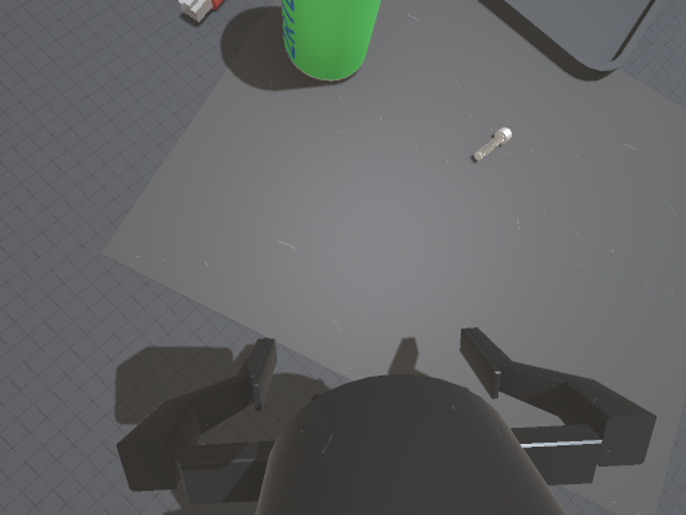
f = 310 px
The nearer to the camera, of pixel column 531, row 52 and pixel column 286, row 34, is pixel column 286, row 34.
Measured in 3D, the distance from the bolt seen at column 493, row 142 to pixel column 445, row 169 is 36 millimeters.
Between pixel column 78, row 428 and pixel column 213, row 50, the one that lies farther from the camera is pixel column 213, row 50.
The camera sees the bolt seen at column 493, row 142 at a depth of 202 millimeters.
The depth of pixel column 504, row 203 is 206 millimeters.
